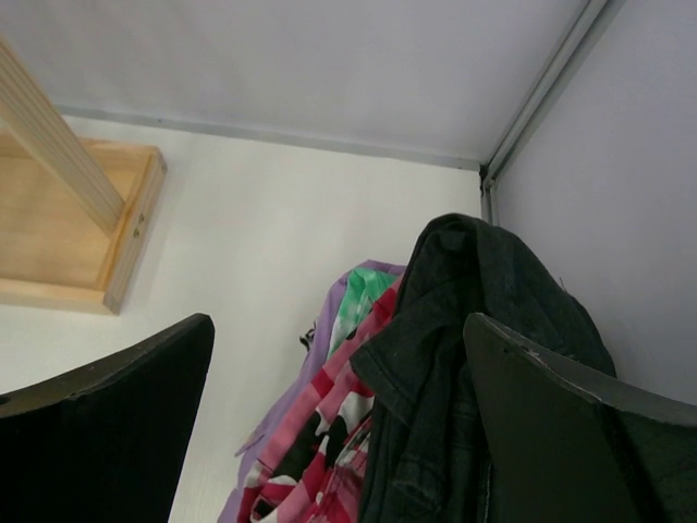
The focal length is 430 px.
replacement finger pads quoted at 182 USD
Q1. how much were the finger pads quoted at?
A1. 182 USD

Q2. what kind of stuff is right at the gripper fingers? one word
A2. Clothes

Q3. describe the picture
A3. Two dark gripper fingers reach over a white surface with a pile of dark, pink and purple fabric near a corner of pale walls, and a light wooden frame-like base with a slanted piece sits at the left.

Q4. What's the distance to the spot located at 436,340 from the camera position, in millimetres?
A4. 301 mm

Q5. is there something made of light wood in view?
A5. Yes, there's a light wooden piece at the upper left.

